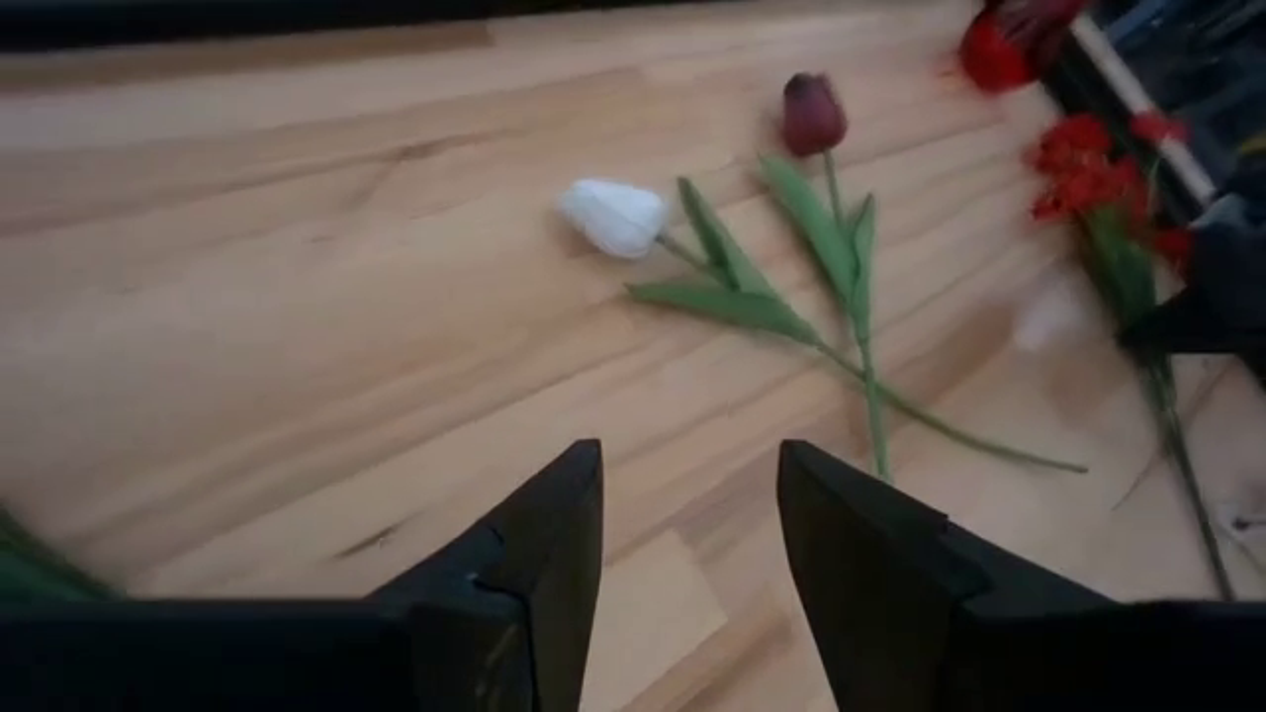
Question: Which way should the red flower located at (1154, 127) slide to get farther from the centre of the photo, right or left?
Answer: right

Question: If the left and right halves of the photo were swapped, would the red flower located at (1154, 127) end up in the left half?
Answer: yes

